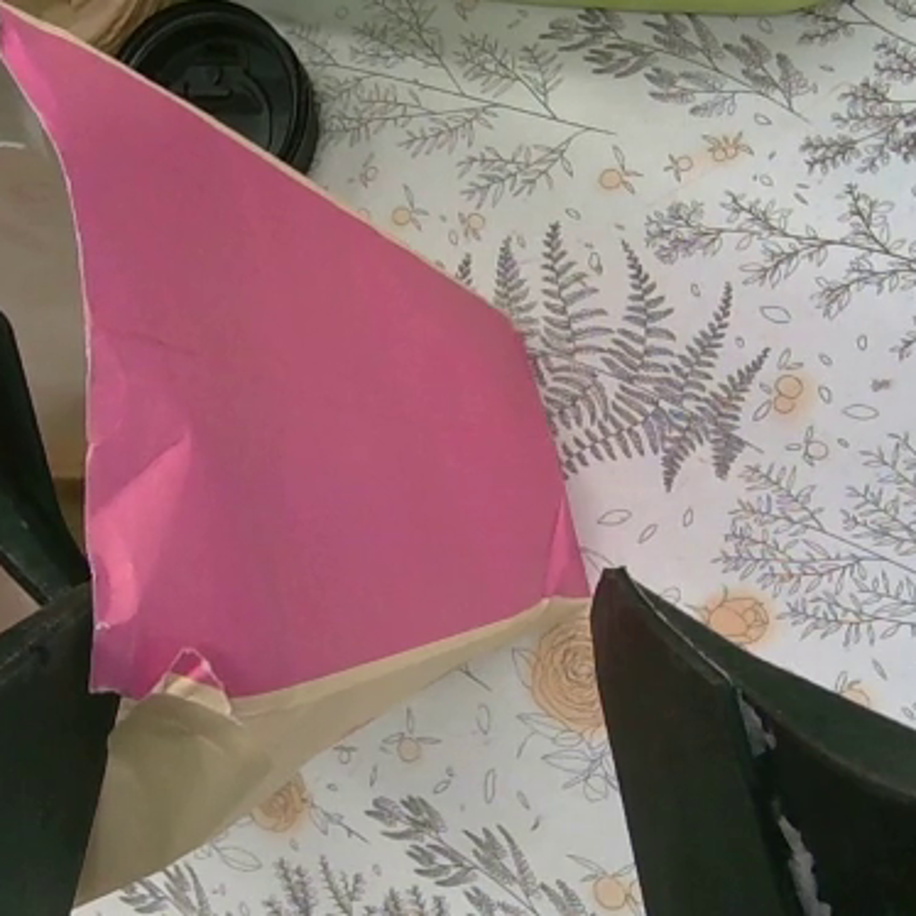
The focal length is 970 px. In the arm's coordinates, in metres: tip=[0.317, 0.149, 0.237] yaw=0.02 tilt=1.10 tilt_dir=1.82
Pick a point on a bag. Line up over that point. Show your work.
Bag: at (241, 483)
Where the gripper would land: (624, 629)
Error right in the image ~ -0.018 m
Error up in the image ~ 0.018 m
Image right, in the arm's axes = (cos(yaw), sin(yaw)) = (cos(0.02), sin(0.02)) = (1.000, 0.020)
Image up, in the arm's axes = (-sin(yaw), cos(yaw)) = (-0.020, 1.000)
Move = error right * image right + error up * image up = -0.018 * (1.000, 0.020) + 0.018 * (-0.020, 1.000) = (-0.018, 0.018) m
New position = tip + move = (0.317, 0.149) + (-0.018, 0.018) = (0.299, 0.167) m
Length of the move = sqrt((-0.018)**2 + 0.018**2) = 0.025 m
Lined up before the move (within 0.02 m)? 0.025 >= 0.02, so no
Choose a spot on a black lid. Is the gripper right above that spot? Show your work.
Black lid: at (209, 50)
Where the gripper would land: (624, 629)
Error right in the image ~ -0.164 m
Error up in the image ~ 0.255 m
Image right, in the arm's axes = (cos(yaw), sin(yaw)) = (cos(0.02), sin(0.02)) = (1.000, 0.020)
Image up, in the arm's axes = (-sin(yaw), cos(yaw)) = (-0.020, 1.000)
Move = error right * image right + error up * image up = -0.164 * (1.000, 0.020) + 0.255 * (-0.020, 1.000) = (-0.169, 0.252) m
New position = tip + move = (0.317, 0.149) + (-0.169, 0.252) = (0.148, 0.401) m
Length of the move = sqrt((-0.169)**2 + 0.252**2) = 0.303 m
Lined up (within 0.02 m)? 0.303 >= 0.02, so no
